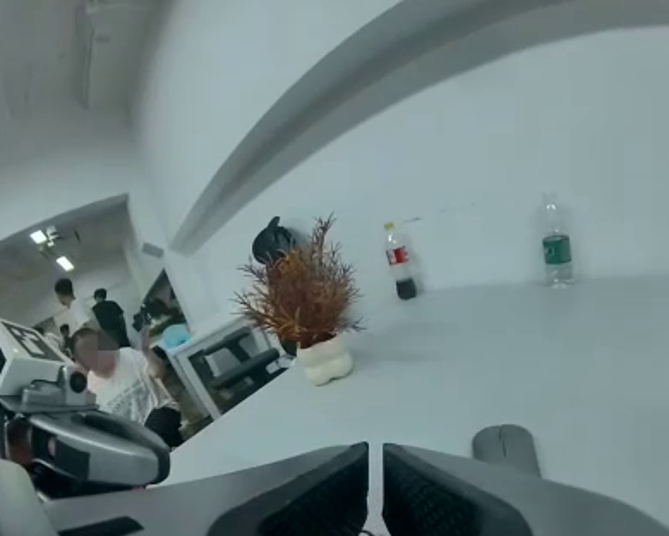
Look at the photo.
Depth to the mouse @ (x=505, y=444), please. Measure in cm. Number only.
17

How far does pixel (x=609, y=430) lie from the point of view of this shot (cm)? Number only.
13

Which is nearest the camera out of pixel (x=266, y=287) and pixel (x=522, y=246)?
pixel (x=266, y=287)

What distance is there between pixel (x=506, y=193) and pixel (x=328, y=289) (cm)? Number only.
51

